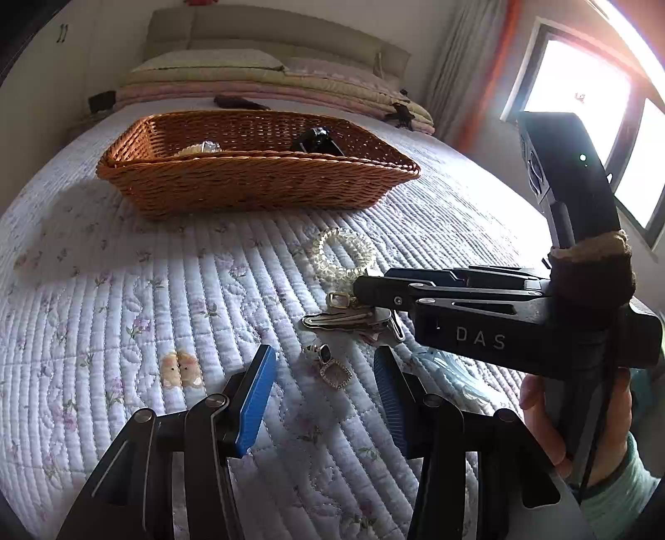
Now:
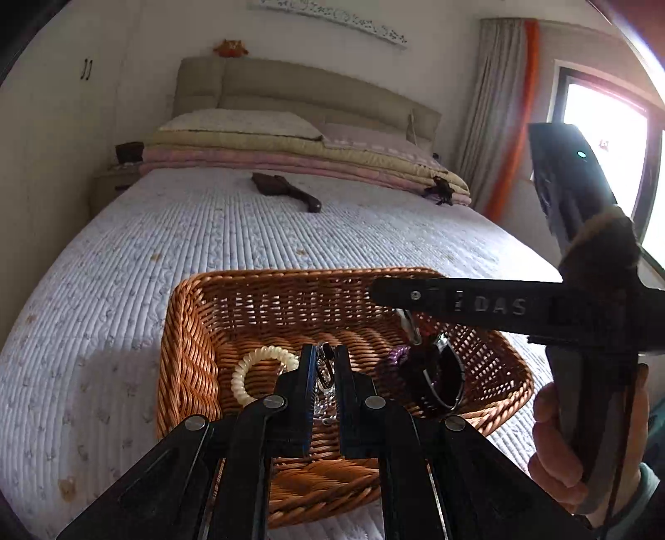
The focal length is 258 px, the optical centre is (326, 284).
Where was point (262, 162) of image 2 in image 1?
[227, 90]
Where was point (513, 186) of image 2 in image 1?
[482, 123]
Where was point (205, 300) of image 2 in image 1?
[155, 129]
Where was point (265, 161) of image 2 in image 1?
[229, 89]
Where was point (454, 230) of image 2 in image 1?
[404, 140]
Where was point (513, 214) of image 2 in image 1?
[481, 149]
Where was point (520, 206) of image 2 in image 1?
[488, 142]
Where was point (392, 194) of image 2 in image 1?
[349, 114]
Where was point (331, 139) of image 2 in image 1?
[292, 68]
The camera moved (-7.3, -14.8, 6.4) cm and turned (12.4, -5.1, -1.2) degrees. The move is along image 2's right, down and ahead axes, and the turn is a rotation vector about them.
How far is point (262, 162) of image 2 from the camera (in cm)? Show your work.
Match in image 1: (227, 90)
Lens distortion: too large to triangulate
Depth by eye ≈ 91.0 cm
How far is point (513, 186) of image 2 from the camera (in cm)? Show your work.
Match in image 1: (482, 123)
Lens distortion: too large to triangulate
Depth by eye ≈ 150.3 cm
